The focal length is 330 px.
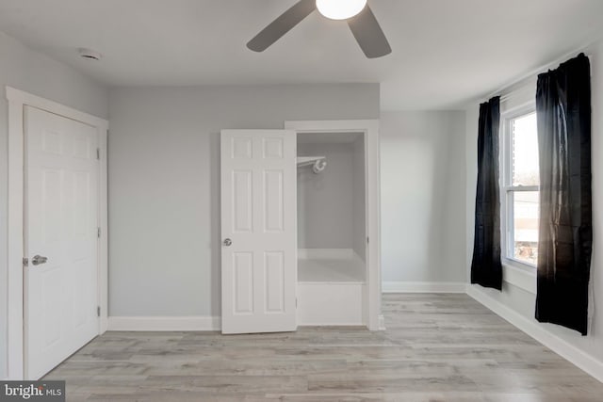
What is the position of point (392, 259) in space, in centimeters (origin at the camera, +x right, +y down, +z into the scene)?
(128, 82, 465)

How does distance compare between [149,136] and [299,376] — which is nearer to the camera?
[299,376]

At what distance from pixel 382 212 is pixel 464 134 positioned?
1.56 m

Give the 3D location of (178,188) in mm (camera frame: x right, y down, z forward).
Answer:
(-1254, -125, 3381)

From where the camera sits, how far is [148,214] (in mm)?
3385

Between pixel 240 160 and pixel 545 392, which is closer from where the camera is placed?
pixel 545 392

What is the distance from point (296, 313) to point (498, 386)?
69.4 inches

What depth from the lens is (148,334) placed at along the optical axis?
3.28m

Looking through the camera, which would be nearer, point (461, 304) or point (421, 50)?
point (421, 50)

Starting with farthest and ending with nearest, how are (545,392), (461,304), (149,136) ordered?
(461,304) > (149,136) > (545,392)

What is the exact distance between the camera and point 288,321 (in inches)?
129

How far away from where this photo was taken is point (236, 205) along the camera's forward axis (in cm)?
326

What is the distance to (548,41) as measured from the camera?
2.47 meters

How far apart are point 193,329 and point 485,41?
11.8 feet

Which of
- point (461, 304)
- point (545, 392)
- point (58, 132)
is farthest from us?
point (461, 304)

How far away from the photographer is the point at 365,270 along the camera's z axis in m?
3.44

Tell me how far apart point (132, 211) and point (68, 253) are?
2.29ft

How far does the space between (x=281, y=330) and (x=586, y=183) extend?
9.35 feet

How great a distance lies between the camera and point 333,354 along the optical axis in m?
2.83

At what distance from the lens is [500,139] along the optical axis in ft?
12.4

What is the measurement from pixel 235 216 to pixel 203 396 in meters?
1.55

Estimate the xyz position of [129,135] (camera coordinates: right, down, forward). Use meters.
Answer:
(-1.75, -0.67, 3.38)

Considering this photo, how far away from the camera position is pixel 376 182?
3.33 metres
